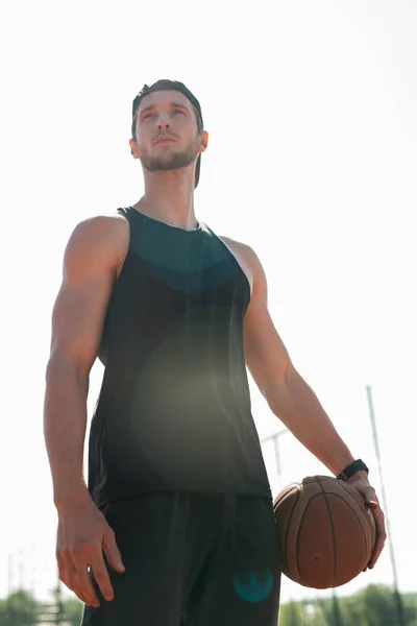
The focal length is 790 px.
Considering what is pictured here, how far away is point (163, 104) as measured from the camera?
3074 millimetres

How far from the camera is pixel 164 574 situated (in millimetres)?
2139

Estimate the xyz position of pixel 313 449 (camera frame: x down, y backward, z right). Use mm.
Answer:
(504, -2916, 388)

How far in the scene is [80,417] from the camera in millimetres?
2262

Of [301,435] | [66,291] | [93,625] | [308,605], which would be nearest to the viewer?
[93,625]

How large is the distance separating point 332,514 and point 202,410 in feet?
1.73

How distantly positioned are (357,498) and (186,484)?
64 centimetres

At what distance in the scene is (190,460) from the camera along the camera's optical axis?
2.32 metres

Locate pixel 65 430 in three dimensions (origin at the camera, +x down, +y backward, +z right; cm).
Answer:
(33, -222, -40)

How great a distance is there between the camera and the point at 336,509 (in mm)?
2494

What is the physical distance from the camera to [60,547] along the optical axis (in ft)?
6.76

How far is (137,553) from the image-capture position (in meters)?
2.17

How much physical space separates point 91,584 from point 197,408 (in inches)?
24.6

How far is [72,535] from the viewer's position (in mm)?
2045

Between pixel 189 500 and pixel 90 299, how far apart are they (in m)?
0.68

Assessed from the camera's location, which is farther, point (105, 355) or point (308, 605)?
point (308, 605)

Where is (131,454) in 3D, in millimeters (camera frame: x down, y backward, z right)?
(412, -2299, -224)

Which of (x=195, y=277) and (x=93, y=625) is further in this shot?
(x=195, y=277)

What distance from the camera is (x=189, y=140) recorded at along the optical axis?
3.06m

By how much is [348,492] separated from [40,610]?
25.1 m

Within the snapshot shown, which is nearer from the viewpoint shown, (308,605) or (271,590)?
(271,590)

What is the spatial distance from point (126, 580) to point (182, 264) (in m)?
1.03

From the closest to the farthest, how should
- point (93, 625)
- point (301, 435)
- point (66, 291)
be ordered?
point (93, 625)
point (66, 291)
point (301, 435)
